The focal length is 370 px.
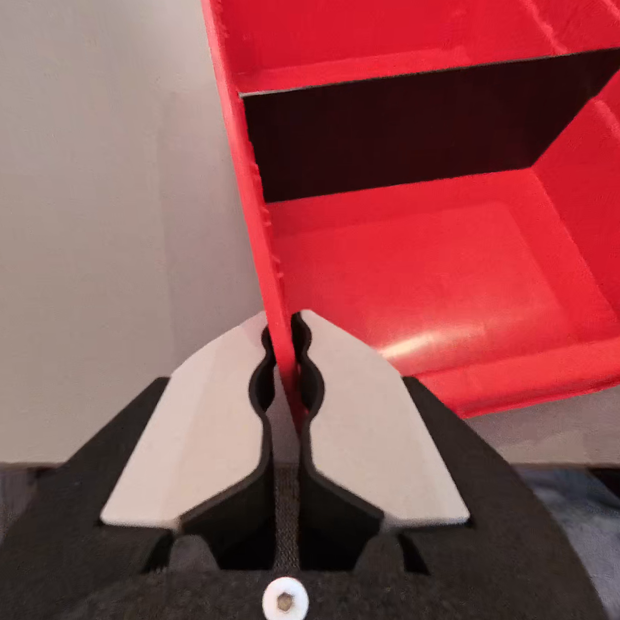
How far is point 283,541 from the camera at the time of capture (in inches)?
17.07

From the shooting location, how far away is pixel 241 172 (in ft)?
0.417

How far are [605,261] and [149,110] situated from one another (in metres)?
0.314

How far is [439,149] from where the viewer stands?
0.234 m

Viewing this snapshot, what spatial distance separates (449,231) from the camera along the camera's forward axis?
0.241 metres

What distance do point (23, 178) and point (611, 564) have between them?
44.6 cm

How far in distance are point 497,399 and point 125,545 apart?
13.8 cm

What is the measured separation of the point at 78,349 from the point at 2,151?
0.549 ft

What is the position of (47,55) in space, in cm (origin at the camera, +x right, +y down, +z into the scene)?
(-20.9, -19.8, 30.4)

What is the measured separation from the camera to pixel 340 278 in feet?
0.731

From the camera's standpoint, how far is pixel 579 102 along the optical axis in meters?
0.225

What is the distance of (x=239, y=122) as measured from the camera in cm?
14.5

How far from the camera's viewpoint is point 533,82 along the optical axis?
0.205 m

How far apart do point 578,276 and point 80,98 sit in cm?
36.1

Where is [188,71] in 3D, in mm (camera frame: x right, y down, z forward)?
(-96, -182, 303)

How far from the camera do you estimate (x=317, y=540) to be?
0.494 feet

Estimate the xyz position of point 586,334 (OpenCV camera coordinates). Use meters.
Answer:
(0.152, 0.015, 0.213)
